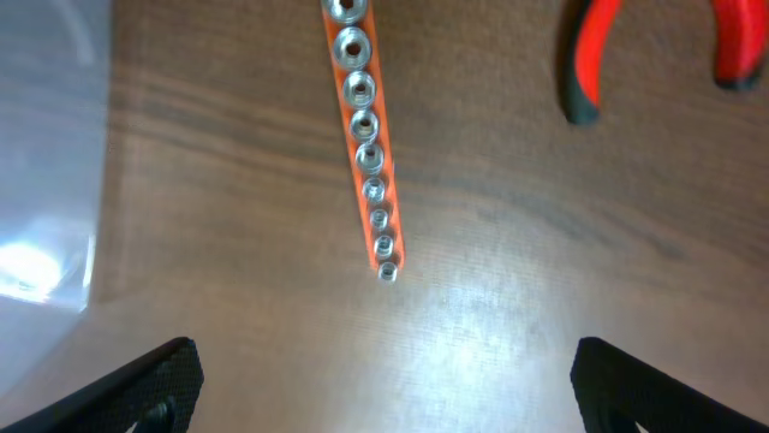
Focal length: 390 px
> Relative to the gripper, how far over to the left or right is the orange socket rail near (364, 150), in cm? Reply in plain English.
Roughly 0.7 cm left for the orange socket rail near (364, 150).
> How far must I push the gripper forward so the fingertips line up with the orange socket rail near (364, 150), in cm? Reply in plain English.
Approximately 7.8 cm.
